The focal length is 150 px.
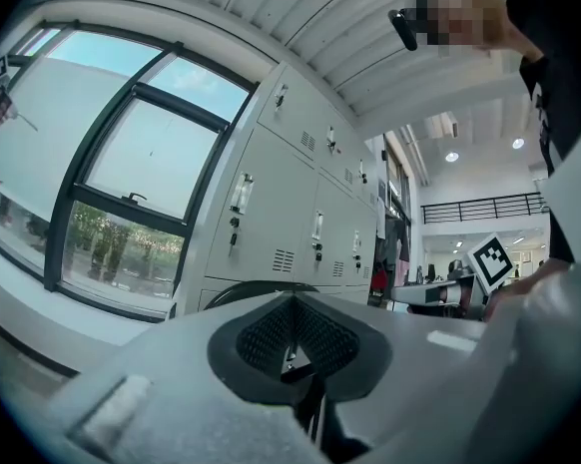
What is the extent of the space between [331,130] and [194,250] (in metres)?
0.74

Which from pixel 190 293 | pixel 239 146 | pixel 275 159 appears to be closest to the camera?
pixel 190 293

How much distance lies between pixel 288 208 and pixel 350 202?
1.271 feet

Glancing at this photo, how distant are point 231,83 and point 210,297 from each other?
178.1 centimetres

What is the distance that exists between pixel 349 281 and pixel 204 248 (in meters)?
0.63

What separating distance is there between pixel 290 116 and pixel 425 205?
786.8cm

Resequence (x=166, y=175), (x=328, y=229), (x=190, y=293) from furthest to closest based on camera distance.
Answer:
1. (x=166, y=175)
2. (x=328, y=229)
3. (x=190, y=293)

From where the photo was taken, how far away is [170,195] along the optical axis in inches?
31.81

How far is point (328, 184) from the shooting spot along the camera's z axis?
0.58 metres

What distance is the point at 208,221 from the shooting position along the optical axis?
1.023 ft

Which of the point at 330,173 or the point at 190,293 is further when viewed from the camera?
the point at 330,173

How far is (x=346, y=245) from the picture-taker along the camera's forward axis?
657 mm

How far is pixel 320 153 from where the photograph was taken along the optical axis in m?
0.56

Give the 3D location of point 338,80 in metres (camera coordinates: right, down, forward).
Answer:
(0.541, -1.670, 1.145)

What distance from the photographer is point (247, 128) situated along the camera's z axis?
0.36 metres

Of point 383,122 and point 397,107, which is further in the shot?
point 383,122

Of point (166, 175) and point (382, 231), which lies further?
point (382, 231)

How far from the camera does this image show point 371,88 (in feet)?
3.68

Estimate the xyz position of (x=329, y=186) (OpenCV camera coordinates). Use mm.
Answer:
(162, -186, 584)

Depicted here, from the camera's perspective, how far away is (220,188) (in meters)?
0.33

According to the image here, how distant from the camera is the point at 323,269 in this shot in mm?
557

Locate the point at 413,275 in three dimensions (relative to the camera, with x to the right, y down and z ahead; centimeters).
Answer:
(436.2, 166.6, 444.0)

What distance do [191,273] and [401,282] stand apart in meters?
2.32
